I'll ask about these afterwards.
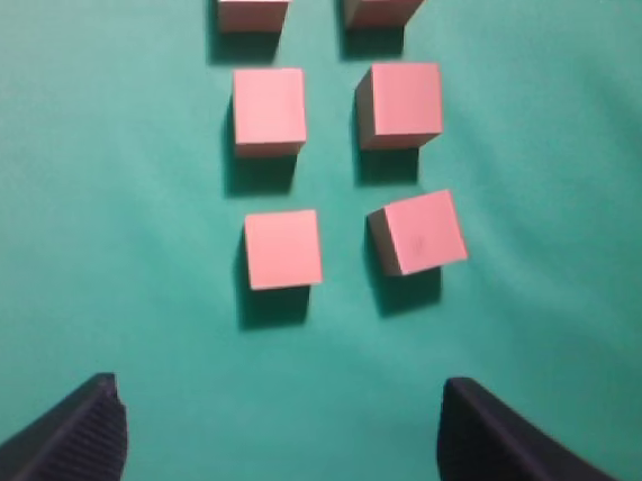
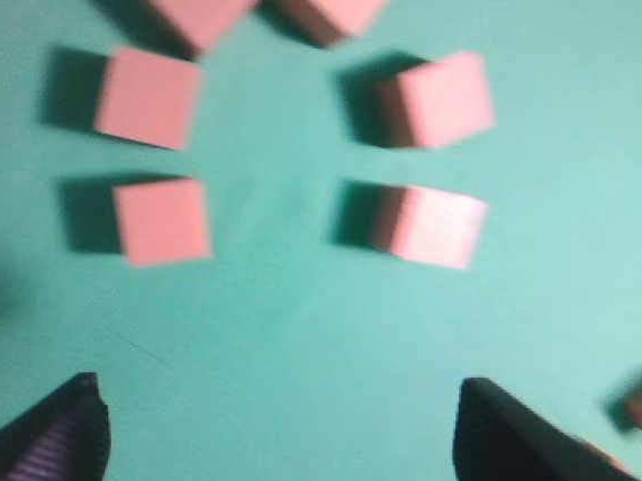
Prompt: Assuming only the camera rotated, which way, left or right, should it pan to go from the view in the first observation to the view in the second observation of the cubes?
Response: right

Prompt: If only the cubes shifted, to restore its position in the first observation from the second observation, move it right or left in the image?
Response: right

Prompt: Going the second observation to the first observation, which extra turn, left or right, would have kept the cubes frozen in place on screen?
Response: right

